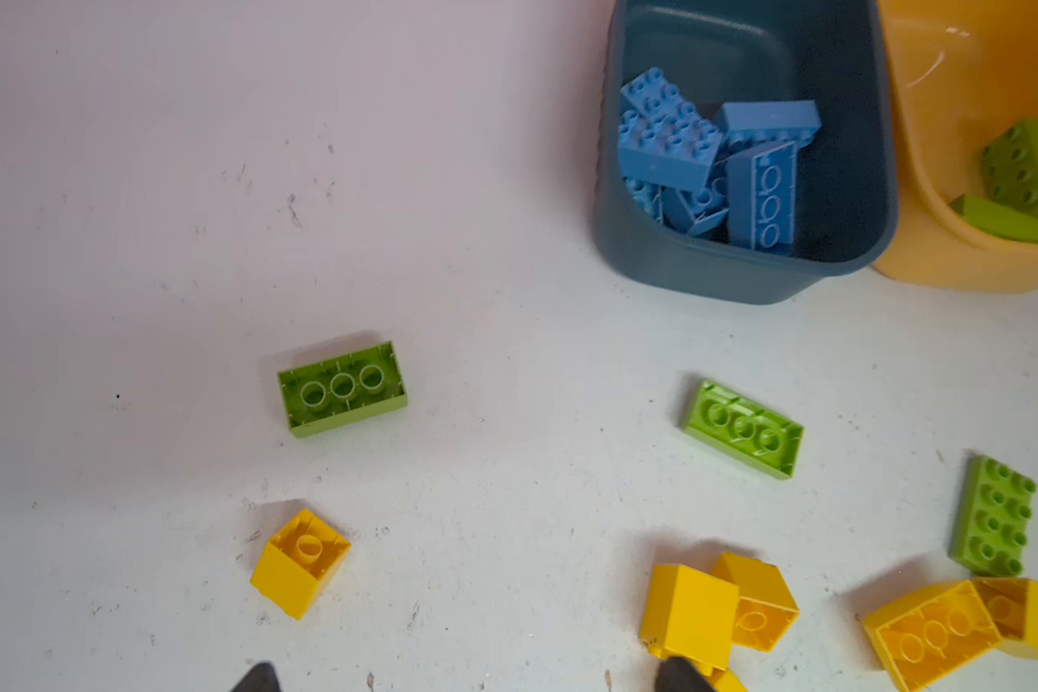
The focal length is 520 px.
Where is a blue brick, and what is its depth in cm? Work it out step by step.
Position in the image: (762, 167)
Endpoints: (728, 195), (794, 197)
Apparent size = sqrt((794 - 728)**2 + (197 - 195)**2) = 66 px
Real size ~ 4.2 cm
Distance from the camera = focal length * real size / apparent size = 520 * 4.2 / 66 = 33.1 cm
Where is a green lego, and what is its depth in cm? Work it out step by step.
Position in the image: (335, 392)
Endpoints: (285, 406), (400, 374)
Apparent size = sqrt((400 - 285)**2 + (406 - 374)**2) = 119 px
Real size ~ 6.4 cm
Distance from the camera = focal length * real size / apparent size = 520 * 6.4 / 119 = 28.0 cm
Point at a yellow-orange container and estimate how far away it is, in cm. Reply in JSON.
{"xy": [1001, 44], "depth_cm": 39.9}
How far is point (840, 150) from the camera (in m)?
0.331
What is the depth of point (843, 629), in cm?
29.1
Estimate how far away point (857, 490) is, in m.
0.313
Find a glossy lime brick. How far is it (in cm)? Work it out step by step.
Position in the image: (991, 538)
Endpoints: (982, 574), (1006, 465)
Apparent size = sqrt((1006 - 982)**2 + (574 - 465)**2) = 112 px
Real size ~ 6.4 cm
Distance from the camera = focal length * real size / apparent size = 520 * 6.4 / 112 = 29.7 cm
